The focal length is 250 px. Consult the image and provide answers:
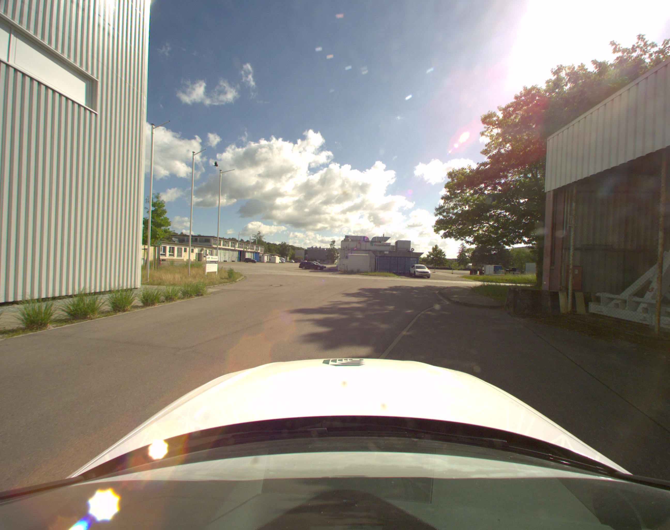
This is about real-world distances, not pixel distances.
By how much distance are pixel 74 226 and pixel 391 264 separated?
33.3 meters

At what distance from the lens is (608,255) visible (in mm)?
8050

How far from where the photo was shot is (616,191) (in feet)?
26.2

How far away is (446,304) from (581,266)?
4.29m

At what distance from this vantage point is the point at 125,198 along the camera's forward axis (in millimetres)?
8819

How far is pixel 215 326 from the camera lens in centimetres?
547

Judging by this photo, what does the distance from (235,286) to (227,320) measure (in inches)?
300

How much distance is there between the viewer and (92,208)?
25.4 ft

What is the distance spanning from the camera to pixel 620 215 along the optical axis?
803cm

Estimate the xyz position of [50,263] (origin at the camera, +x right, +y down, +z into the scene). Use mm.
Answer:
(-7754, -8, 6721)

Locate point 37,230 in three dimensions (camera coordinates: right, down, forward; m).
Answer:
(-7.76, -0.82, 6.43)

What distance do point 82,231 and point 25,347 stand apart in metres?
5.25

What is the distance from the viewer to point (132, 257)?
913cm

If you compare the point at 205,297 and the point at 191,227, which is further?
the point at 191,227

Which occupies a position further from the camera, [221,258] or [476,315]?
[221,258]

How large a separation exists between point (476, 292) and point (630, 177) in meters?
6.47

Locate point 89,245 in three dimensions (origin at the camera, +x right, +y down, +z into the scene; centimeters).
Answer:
(-766, -55, 767)

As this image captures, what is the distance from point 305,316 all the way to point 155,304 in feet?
14.3

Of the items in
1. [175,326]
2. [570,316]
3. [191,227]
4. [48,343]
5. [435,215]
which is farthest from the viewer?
[435,215]

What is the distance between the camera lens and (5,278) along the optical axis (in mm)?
5891

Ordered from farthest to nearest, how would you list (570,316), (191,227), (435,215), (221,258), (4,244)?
(221,258) → (435,215) → (191,227) → (570,316) → (4,244)

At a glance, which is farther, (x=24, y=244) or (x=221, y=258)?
(x=221, y=258)

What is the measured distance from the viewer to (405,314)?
746 cm
